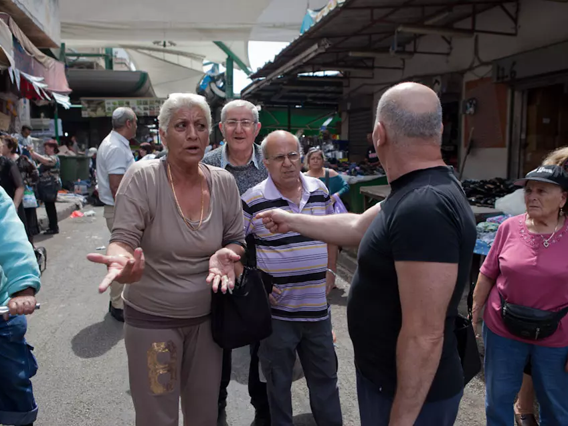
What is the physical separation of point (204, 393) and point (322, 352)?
32.0 inches

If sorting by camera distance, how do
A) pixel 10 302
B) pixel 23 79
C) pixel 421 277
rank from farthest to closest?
pixel 23 79 > pixel 10 302 > pixel 421 277

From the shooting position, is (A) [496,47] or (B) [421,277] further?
(A) [496,47]

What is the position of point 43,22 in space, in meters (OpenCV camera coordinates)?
(-5.48, -4.34, 10.66)

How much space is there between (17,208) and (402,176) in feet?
20.8

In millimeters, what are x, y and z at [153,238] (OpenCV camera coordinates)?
(-595, 116, 2140)

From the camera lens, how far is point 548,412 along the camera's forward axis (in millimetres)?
2627

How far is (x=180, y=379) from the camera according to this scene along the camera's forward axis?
232 centimetres

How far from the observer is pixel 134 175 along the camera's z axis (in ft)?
7.10

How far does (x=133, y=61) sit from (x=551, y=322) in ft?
120

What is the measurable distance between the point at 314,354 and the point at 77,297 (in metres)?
4.10

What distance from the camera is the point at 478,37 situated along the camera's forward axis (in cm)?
808

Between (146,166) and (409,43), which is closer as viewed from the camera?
(146,166)

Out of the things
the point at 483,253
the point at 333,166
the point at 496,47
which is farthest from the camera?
the point at 333,166

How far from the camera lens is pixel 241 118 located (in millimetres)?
3348

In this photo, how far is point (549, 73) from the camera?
21.7 ft

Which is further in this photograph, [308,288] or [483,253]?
[483,253]

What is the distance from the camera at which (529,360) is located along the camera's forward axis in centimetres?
271

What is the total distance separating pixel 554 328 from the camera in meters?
2.55

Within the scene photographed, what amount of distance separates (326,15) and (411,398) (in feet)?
20.5

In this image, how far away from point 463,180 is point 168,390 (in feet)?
24.4

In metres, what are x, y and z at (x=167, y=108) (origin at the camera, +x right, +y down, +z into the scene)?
(-0.57, -0.51, 2.30)

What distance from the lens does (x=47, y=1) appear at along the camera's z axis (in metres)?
11.0
